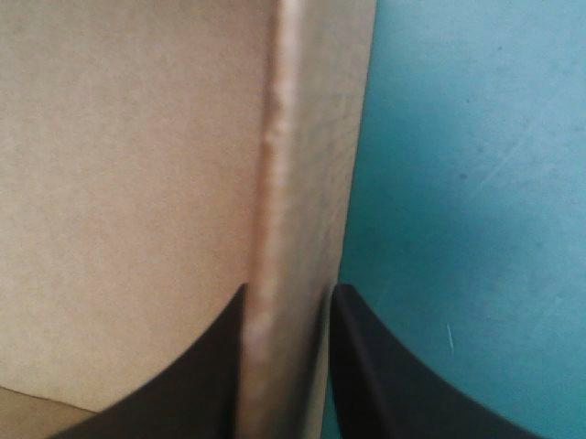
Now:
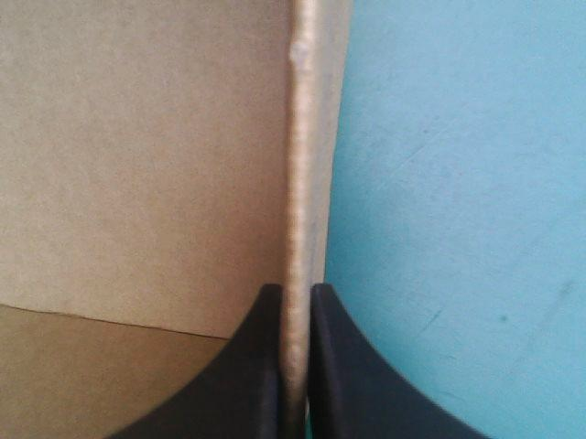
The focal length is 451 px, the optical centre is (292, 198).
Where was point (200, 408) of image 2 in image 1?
on the gripper
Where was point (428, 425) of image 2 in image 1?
on the gripper
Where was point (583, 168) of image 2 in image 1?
out of view
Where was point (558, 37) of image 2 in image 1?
out of view
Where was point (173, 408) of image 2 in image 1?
on the gripper
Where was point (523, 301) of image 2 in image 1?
out of view
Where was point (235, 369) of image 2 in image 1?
on the gripper
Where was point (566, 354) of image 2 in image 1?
out of view
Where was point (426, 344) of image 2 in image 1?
out of view
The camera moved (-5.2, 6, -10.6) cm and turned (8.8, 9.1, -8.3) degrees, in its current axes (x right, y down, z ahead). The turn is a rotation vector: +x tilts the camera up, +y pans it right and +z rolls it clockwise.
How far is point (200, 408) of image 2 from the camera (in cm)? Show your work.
In image 1: it moves with the camera, so can't triangulate
Depth ≈ 6.6 cm
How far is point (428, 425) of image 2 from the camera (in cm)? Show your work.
In image 1: it moves with the camera, so can't triangulate
Depth ≈ 6.2 cm
